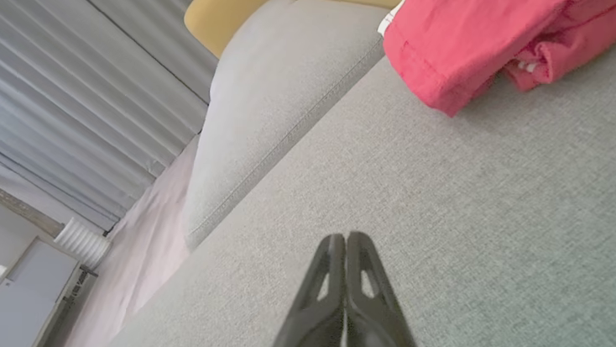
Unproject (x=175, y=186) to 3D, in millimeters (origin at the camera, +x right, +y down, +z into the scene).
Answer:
(-975, 99, 3149)

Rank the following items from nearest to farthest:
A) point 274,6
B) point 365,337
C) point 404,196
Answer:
1. point 365,337
2. point 404,196
3. point 274,6

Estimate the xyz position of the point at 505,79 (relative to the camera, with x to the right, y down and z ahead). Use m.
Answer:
(0.118, -0.056, 0.244)

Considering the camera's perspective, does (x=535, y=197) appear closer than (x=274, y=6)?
Yes

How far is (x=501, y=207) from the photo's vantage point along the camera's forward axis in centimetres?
18.7

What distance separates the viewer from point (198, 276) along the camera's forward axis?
15.96 inches

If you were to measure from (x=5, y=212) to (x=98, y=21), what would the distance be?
1729 millimetres

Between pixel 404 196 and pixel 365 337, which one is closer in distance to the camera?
pixel 365 337

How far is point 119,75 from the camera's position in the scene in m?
3.777

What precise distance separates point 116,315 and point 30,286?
101.6 centimetres

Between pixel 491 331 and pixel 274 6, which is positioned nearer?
pixel 491 331

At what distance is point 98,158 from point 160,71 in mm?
1011

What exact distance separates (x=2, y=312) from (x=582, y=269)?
9.963ft

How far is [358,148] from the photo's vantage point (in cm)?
32.4

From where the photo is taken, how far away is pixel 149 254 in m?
2.398

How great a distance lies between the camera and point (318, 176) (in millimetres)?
342

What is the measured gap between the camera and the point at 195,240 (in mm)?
736

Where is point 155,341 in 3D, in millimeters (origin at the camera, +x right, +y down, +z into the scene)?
(-139, 154, 375)

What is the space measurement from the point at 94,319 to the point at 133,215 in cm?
141.4

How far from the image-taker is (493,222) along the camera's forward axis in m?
0.185

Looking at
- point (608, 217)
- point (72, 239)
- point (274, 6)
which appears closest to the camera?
point (608, 217)

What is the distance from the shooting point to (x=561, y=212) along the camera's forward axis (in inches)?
6.48

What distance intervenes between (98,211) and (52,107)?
1.046 metres
